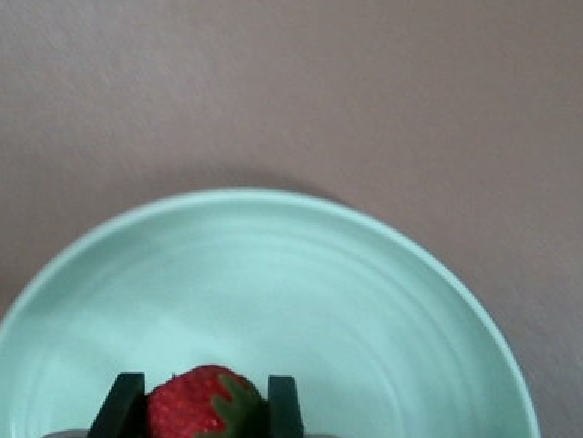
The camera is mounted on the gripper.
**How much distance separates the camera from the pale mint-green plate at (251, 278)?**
8.4 in

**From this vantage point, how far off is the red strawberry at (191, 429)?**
5.3 in

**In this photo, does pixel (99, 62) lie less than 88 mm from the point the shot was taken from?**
no

